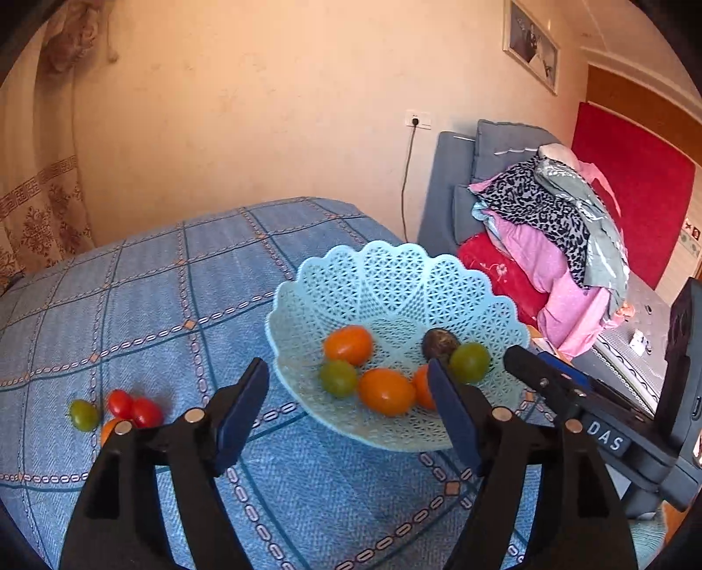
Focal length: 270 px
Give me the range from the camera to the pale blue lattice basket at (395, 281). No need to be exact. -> About 29 cm from the camera.
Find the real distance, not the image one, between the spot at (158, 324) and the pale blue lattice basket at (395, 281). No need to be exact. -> ~26 cm
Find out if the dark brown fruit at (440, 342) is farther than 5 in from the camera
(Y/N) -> Y
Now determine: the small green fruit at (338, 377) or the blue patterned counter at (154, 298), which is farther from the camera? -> My answer is the blue patterned counter.
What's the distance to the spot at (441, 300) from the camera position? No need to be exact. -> Around 27 cm.
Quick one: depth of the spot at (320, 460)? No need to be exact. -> 16 cm or so.
